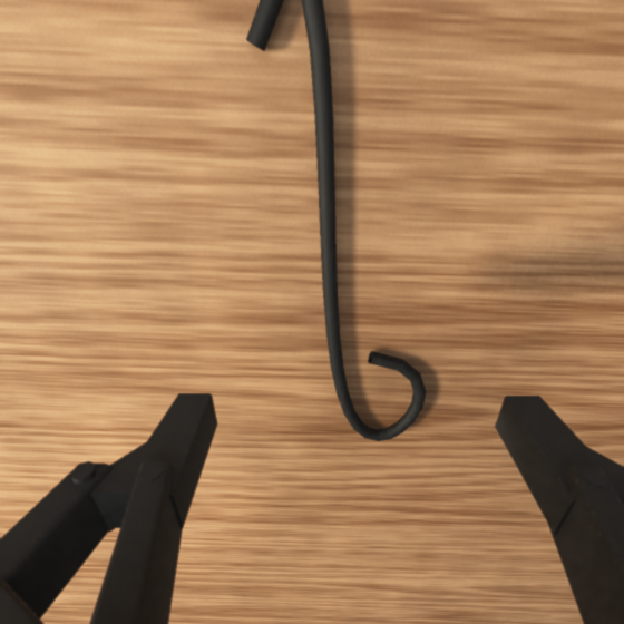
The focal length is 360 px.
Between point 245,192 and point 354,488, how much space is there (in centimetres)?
20.3

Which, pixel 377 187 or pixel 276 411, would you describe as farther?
pixel 276 411

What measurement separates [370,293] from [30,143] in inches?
5.91

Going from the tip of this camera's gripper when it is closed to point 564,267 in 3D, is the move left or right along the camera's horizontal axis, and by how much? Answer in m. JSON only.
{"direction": "right", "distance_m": 0.102}

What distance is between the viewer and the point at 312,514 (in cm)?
25.8

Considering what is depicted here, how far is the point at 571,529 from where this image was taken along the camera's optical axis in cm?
7.5

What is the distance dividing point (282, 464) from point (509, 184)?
7.84 inches

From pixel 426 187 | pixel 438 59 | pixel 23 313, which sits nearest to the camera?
pixel 438 59

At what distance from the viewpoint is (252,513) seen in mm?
258

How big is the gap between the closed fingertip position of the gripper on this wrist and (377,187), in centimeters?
9.0

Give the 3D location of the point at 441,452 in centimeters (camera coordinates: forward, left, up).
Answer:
(22.5, -8.2, -8.9)

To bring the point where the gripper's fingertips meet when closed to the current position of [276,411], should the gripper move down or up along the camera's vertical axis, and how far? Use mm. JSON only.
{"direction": "down", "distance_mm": 29}

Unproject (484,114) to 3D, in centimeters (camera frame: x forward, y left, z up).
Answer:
(13.2, -6.3, 7.3)

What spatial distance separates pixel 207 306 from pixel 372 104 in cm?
11.1

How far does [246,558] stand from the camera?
0.950 ft

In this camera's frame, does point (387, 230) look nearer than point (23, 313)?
Yes

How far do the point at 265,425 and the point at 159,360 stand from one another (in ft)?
0.235

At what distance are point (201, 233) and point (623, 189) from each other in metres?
0.175

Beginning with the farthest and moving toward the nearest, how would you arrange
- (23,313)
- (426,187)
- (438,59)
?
(23,313), (426,187), (438,59)

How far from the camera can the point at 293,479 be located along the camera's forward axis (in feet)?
0.782

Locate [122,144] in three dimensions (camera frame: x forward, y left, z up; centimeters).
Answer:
(13.7, 7.3, 6.4)

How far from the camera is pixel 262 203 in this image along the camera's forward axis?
14.8 centimetres

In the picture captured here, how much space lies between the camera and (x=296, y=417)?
0.209 metres

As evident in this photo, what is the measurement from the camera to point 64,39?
0.397ft

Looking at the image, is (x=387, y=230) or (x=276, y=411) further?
(x=276, y=411)

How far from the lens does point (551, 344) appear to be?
0.601ft

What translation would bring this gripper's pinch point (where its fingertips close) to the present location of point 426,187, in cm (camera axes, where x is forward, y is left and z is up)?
(4.0, -3.3, 7.9)
